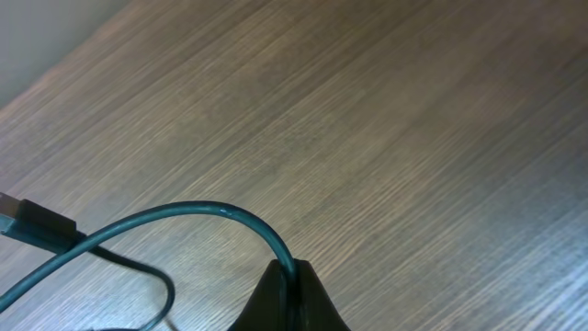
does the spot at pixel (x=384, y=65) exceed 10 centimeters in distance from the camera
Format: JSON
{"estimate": true}
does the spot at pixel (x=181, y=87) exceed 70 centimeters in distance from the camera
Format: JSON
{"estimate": false}
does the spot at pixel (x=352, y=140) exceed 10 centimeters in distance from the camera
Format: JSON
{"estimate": true}
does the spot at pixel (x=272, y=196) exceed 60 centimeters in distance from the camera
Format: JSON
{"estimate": false}
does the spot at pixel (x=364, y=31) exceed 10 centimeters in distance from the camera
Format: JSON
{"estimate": true}
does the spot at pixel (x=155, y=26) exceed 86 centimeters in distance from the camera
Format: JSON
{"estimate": false}
